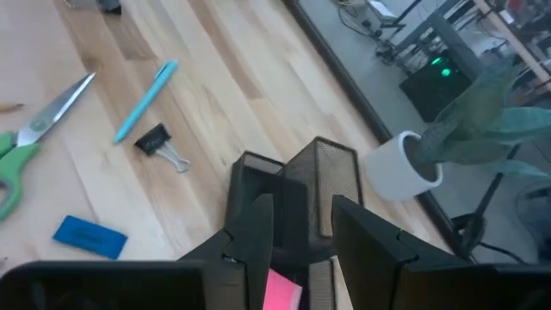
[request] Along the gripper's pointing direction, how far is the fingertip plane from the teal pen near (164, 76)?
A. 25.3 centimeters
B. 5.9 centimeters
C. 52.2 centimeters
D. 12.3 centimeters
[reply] A
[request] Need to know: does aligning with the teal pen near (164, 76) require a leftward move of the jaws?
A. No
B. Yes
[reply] B
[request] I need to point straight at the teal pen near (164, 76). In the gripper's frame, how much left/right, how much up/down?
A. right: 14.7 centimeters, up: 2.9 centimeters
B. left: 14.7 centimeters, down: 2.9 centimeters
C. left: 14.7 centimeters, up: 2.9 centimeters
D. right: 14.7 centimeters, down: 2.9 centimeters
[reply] C
